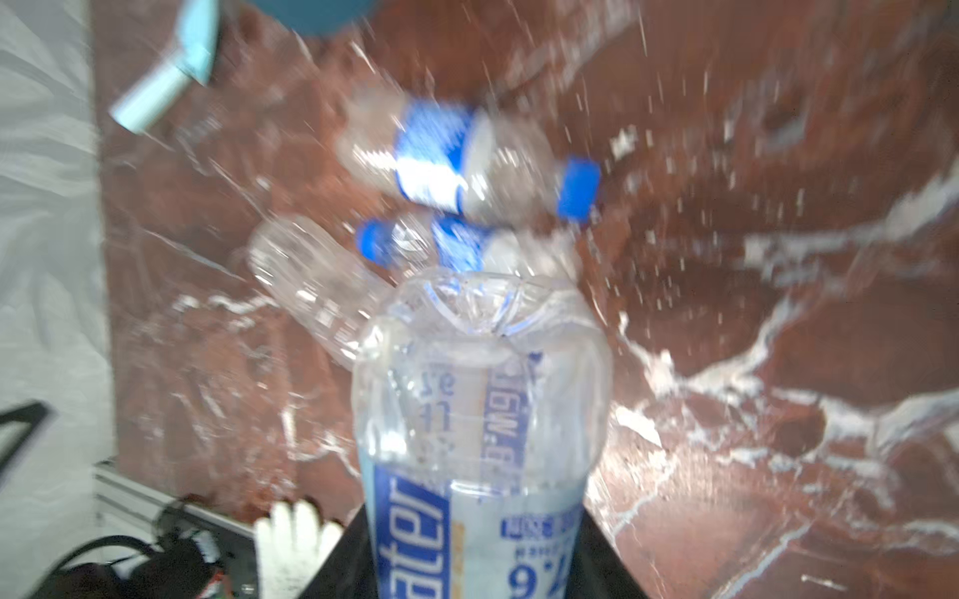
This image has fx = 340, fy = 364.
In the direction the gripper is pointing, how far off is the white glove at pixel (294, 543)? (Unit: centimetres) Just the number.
13.6

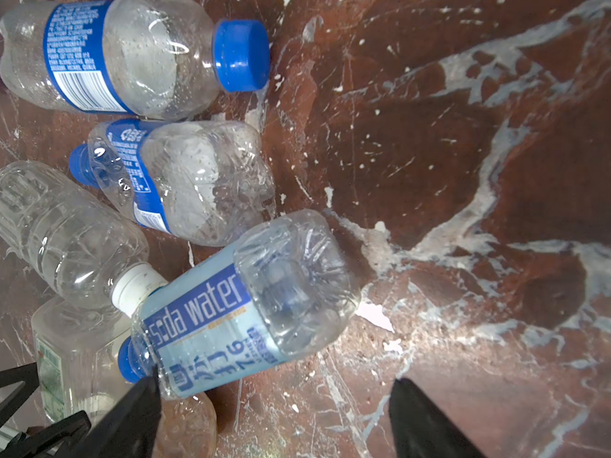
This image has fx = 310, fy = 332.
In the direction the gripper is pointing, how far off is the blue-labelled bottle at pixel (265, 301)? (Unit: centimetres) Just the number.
3.1

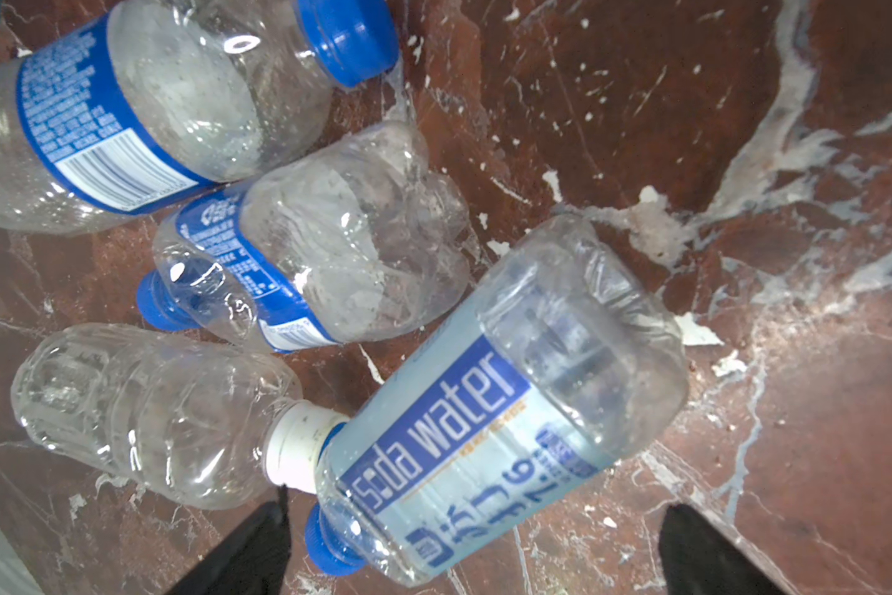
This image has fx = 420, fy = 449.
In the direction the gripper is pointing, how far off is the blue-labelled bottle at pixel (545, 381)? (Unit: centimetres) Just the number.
1.3

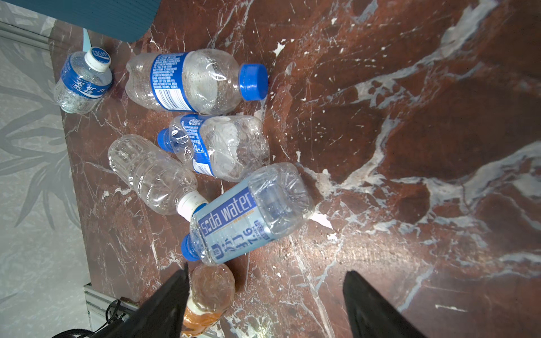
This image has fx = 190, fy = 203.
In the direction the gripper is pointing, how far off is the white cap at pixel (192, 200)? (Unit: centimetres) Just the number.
12.0

